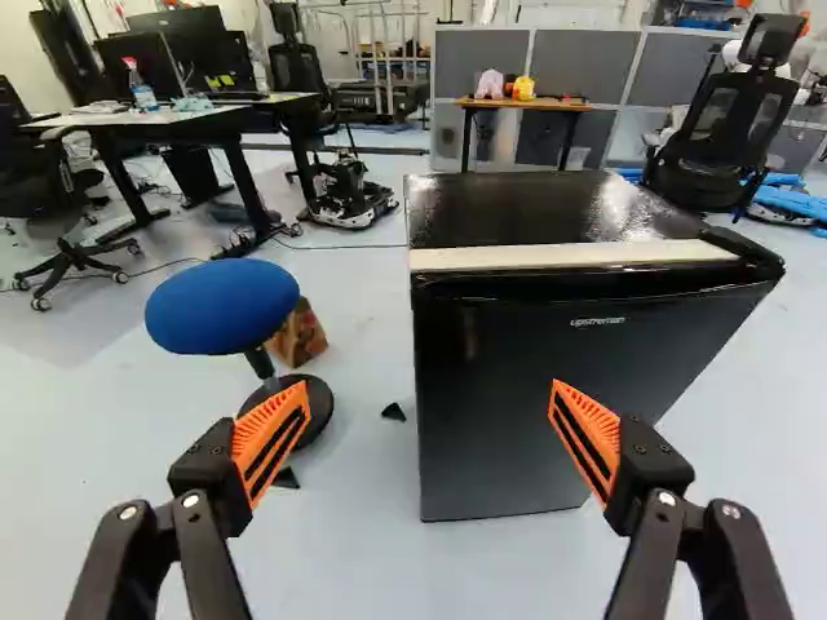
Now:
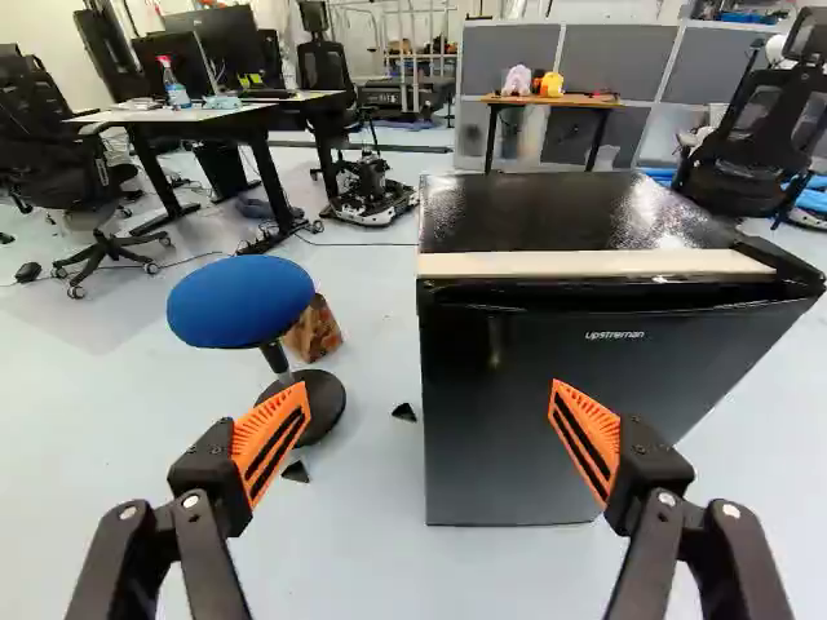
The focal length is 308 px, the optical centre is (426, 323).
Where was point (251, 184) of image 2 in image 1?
[223, 188]
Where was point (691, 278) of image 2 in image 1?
[665, 266]
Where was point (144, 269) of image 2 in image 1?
[112, 278]
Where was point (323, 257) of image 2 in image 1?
[303, 261]
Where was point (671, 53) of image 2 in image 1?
[634, 58]
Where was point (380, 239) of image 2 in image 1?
[361, 241]
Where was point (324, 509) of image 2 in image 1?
[316, 514]
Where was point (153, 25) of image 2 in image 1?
[114, 26]
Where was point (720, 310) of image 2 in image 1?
[693, 295]
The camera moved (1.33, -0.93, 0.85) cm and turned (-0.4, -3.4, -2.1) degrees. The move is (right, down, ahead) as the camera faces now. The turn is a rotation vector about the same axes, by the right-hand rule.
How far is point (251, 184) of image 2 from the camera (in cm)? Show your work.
Same point in image 1: (223, 188)
Lens distortion: small
Without the rotation = (223, 188) rotated by (0.4, 3.4, 2.1) degrees = (253, 184)
Shift in x = 253 - 251 = 2 px, too small to triangulate
Estimated depth ≈ 298.6 cm
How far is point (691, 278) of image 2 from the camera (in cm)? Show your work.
Same point in image 1: (665, 266)
Lens distortion: small
Without the rotation = (665, 266) rotated by (0.4, 3.4, 2.1) degrees = (698, 270)
Shift in y = 270 - 278 = -8 px, too small to triangulate
Estimated depth ≈ 33.6 cm
